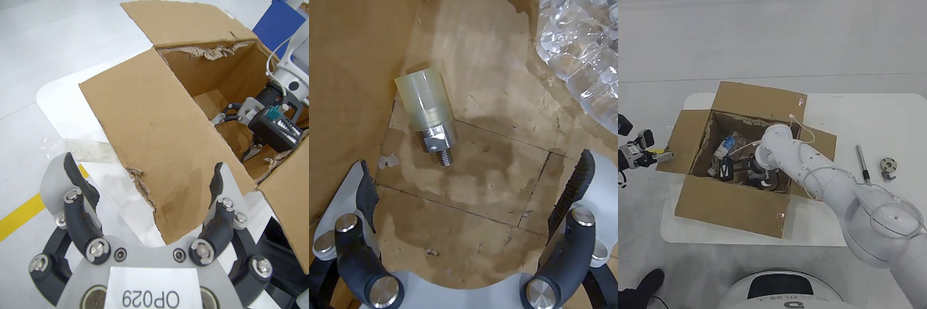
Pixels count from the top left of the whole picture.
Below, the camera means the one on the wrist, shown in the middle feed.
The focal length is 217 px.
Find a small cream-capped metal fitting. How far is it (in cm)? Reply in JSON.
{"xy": [428, 115], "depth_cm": 12.2}
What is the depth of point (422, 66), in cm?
13.4
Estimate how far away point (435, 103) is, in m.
0.12
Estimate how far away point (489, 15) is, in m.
0.12
